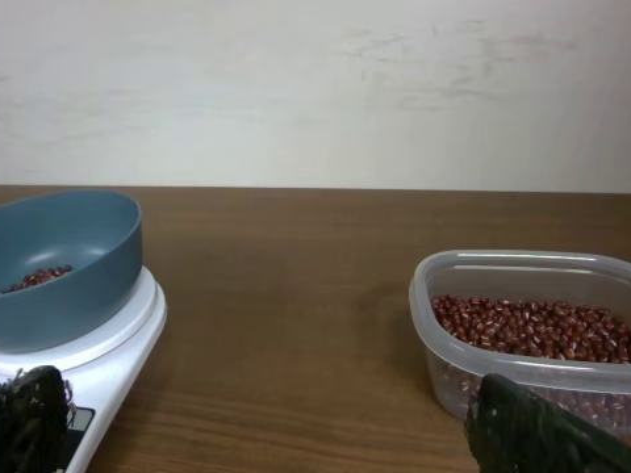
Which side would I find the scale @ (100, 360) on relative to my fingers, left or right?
I'm going with left.
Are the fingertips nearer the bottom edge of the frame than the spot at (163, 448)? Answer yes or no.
No.
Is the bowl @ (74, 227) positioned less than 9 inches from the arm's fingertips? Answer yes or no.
No.
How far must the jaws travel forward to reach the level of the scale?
About 6.8 inches along the axis.
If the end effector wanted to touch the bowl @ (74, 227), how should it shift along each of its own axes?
Using the gripper's own axes, the move from the fingertips to the bowl @ (74, 227) is 7.5 inches to the left, 3.5 inches down and 11.6 inches forward.
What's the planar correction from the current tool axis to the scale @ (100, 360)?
Shift 5.0 inches to the left and 5.5 inches down.
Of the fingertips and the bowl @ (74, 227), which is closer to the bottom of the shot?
The fingertips are nearer the bottom of the shot than the bowl @ (74, 227).
